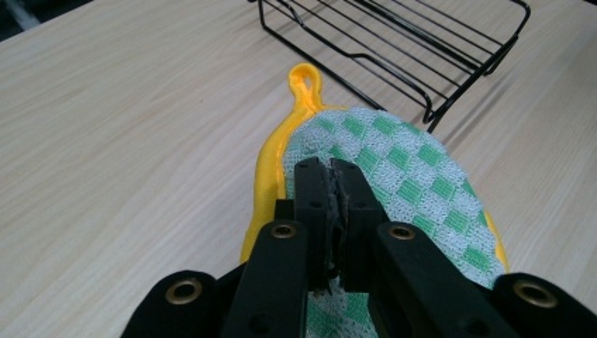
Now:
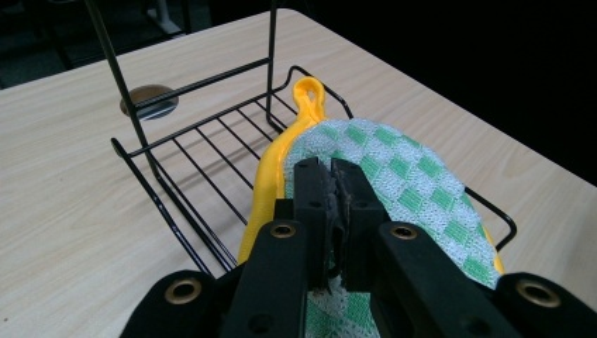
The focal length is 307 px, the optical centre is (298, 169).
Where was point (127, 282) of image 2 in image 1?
[264, 82]
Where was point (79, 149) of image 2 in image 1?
[202, 15]
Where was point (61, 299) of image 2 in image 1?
[228, 91]
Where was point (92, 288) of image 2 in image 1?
[243, 86]
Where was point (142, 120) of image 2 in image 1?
out of view
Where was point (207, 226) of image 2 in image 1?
[306, 51]
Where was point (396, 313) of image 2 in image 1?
on the gripper
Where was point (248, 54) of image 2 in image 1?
out of view
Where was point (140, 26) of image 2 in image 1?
out of view
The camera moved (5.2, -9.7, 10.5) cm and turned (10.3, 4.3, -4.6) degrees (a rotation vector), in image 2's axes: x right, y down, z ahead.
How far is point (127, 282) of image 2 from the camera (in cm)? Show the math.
Same point in image 1: (264, 82)
Lens distortion: small
Without the rotation = (264, 82) rotated by (-10.3, -4.3, 4.6) degrees = (247, 135)
Parallax in y = 135 - 282 = -147 px
Pixels from centre = 135 - 169 = -34 px
Depth = (focal length × move down - pixels from centre × move ahead) / parallax = (307 × (-9.7) - (-34) × 10.5) / (-147) = (-2977.9 - (-357)) / (-147) = -2620.9 / (-147) = 17.8 cm
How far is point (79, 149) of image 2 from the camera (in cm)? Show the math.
Same point in image 1: (202, 15)
Lens distortion: small
Without the rotation = (202, 15) rotated by (-10.3, -4.3, 4.6) degrees = (194, 69)
Parallax in x = 194 - 79 = 115 px
Pixels from centre = 194 - 298 = -104 px
Depth = (focal length × move right - pixels from centre × move ahead) / parallax = (307 × 5.2 - (-104) × 10.5) / 115 = (1596.4 - (-1092)) / 115 = 2688.4 / 115 = 23.4 cm
